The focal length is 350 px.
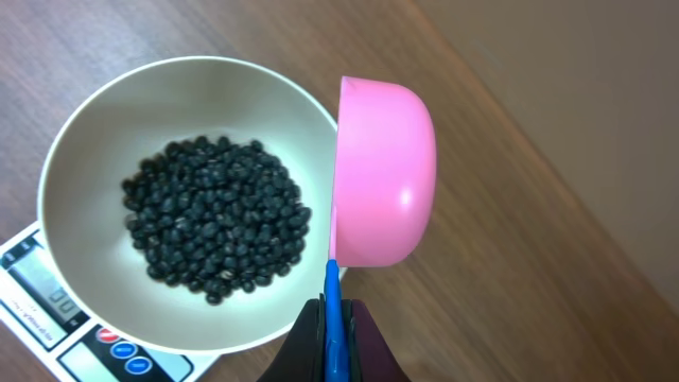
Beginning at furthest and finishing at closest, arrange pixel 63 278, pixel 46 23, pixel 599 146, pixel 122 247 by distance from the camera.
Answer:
pixel 599 146 → pixel 46 23 → pixel 122 247 → pixel 63 278

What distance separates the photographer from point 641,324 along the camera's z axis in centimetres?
41.3

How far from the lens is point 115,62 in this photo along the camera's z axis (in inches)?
11.29

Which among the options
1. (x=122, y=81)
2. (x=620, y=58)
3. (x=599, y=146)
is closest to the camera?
(x=122, y=81)

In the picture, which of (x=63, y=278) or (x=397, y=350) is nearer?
(x=63, y=278)

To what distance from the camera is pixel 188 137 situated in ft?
0.81

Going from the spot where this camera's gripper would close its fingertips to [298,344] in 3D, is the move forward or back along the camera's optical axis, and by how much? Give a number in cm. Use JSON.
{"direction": "back", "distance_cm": 2.7}

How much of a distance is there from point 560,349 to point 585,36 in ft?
1.04

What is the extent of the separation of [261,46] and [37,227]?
233mm

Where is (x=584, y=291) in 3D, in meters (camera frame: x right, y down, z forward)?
(0.288, 0.117, 0.396)

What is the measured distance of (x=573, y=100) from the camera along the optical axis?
13.93 inches

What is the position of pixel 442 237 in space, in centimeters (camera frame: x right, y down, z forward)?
(10.9, 4.8, 35.1)

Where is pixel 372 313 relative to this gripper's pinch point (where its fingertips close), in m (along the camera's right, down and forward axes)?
(0.034, 0.077, 0.216)

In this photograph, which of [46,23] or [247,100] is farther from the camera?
[46,23]

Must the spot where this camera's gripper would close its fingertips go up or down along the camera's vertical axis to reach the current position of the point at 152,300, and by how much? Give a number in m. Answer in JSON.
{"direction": "down", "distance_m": 0.030}

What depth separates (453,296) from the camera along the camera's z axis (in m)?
0.34

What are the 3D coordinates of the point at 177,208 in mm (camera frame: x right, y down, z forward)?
(-106, 12, 229)

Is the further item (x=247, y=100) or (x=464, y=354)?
(x=464, y=354)

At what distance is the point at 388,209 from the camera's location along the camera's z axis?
0.360 feet

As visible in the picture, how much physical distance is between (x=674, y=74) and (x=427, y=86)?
207mm

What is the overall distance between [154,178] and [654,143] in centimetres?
43.9

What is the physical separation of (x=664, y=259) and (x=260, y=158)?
0.47 m

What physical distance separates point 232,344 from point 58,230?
10.3cm

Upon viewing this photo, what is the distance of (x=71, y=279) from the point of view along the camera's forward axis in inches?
6.38

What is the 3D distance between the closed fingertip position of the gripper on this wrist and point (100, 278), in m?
0.15

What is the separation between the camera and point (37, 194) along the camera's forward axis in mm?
250

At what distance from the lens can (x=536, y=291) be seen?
0.37 meters
